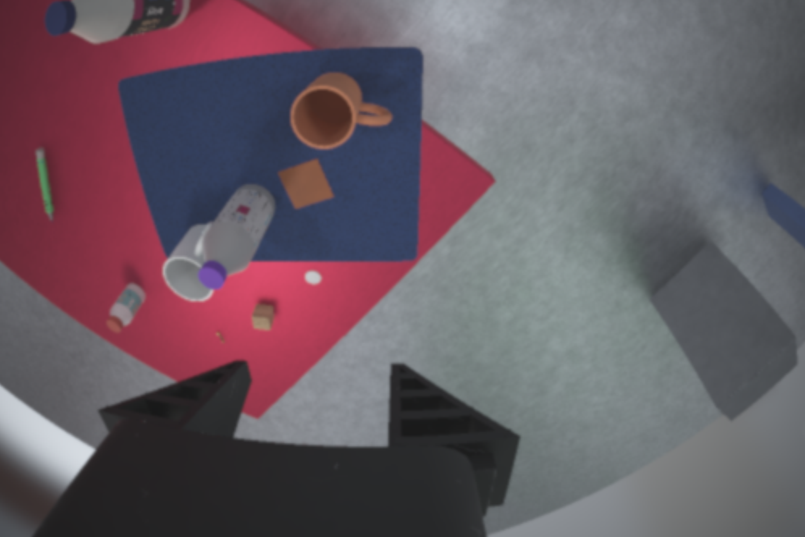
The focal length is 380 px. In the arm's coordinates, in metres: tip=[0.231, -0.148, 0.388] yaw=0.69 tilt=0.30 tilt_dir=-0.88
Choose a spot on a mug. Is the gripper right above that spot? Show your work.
Mug: at (332, 110)
Going straight down, the gripper lands at: (368, 108)
Gap right in the picture ≈ -0.043 m
Gap up in the picture ≈ -0.001 m
Picture right, in the arm's axes = (cos(yaw), sin(yaw)) = (cos(0.69), sin(0.69)) = (0.771, 0.637)
Picture up, in the arm's axes = (-sin(yaw), cos(yaw)) = (-0.637, 0.771)
Move = gap right × picture right + gap up × picture up = -0.043 × (0.771, 0.637) + (-0.001) × (-0.637, 0.771) = (-0.033, -0.028) m
New position = tip + move = (0.231, -0.148) + (-0.033, -0.028) = (0.198, -0.176) m
Distance to move = √((-0.033)² + (-0.028)²) = 0.043 m
Lined up (within 0.02 m)? 0.043 ≥ 0.02, so no
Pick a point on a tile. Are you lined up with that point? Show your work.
Tile: at (306, 183)
Going straight down, the gripper lands at: (368, 108)
Gap right in the picture ≈ -0.087 m
Gap up in the picture ≈ -0.096 m
Picture right, in the arm's axes = (cos(yaw), sin(yaw)) = (cos(0.69), sin(0.69)) = (0.771, 0.637)
Picture up, in the arm's axes = (-sin(yaw), cos(yaw)) = (-0.637, 0.771)
Move = gap right × picture right + gap up × picture up = -0.087 × (0.771, 0.637) + (-0.096) × (-0.637, 0.771) = (-0.006, -0.129) m
New position = tip + move = (0.231, -0.148) + (-0.006, -0.129) = (0.225, -0.277) m
Distance to move = √((-0.006)² + (-0.129)²) = 0.129 m
Lined up (within 0.02 m)? 0.129 ≥ 0.02, so no
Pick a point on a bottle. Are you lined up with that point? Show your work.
Bottle: at (235, 235)
Going straight down, the gripper lands at: (368, 108)
Gap right in the picture ≈ -0.149 m
Gap up in the picture ≈ -0.101 m
Picture right, in the arm's axes = (cos(yaw), sin(yaw)) = (cos(0.69), sin(0.69)) = (0.771, 0.637)
Picture up, in the arm's axes = (-sin(yaw), cos(yaw)) = (-0.637, 0.771)
Move = gap right × picture right + gap up × picture up = -0.149 × (0.771, 0.637) + (-0.101) × (-0.637, 0.771) = (-0.051, -0.173) m
New position = tip + move = (0.231, -0.148) + (-0.051, -0.173) = (0.180, -0.321) m
Distance to move = √((-0.051)² + (-0.173)²) = 0.180 m
Lined up (within 0.02 m)? 0.180 ≥ 0.02, so no
